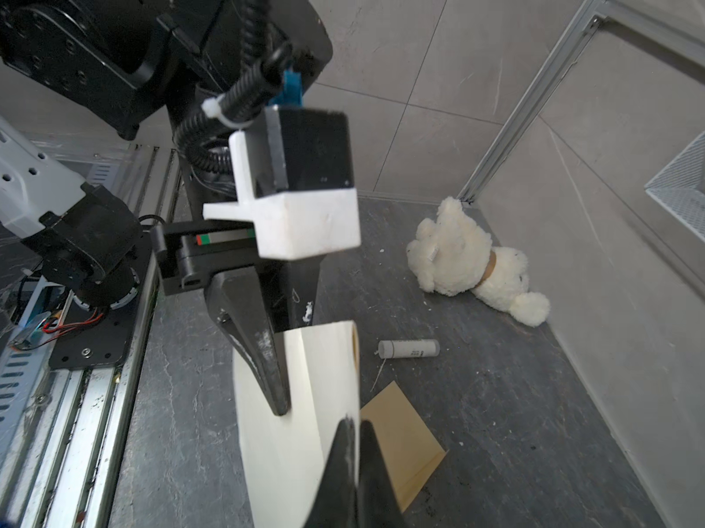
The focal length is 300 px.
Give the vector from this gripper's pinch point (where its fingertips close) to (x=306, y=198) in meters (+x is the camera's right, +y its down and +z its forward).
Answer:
(-0.015, -0.070, -0.001)

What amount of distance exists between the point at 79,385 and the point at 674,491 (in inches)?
32.54

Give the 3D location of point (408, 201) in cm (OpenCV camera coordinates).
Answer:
(13.7, -14.3, 72.3)

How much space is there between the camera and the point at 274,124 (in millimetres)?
87

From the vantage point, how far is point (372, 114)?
0.630 m

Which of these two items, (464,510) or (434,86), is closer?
(464,510)

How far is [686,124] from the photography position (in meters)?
0.439

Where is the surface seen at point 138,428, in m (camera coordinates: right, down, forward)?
(-0.237, 0.172, 0.333)

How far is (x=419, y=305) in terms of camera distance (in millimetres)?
542

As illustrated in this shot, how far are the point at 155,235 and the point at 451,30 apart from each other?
2.028 ft

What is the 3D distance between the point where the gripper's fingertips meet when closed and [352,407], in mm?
7

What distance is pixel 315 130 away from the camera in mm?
93

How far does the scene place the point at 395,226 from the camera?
655 millimetres

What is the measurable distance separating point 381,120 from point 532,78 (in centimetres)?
34.0

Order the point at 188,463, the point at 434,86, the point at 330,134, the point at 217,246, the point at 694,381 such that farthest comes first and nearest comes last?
the point at 434,86 > the point at 694,381 > the point at 188,463 > the point at 217,246 > the point at 330,134

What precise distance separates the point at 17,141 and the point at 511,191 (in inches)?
33.00

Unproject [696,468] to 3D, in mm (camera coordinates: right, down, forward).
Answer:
(496, 276, 418)

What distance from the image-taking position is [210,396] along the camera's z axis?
1.213ft

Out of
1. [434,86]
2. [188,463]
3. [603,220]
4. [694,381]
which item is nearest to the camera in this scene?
[188,463]

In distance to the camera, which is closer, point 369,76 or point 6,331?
point 6,331

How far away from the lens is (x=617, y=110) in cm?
52.5

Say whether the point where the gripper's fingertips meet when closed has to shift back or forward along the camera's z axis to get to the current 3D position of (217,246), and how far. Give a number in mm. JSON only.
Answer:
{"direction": "forward", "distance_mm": 65}

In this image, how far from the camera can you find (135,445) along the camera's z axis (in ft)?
1.064

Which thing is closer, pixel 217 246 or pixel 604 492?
pixel 217 246

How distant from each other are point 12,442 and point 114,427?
8.3cm

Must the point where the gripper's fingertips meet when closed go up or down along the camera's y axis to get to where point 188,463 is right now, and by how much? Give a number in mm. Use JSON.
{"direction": "down", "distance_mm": 154}

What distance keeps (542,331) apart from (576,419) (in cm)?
15.3
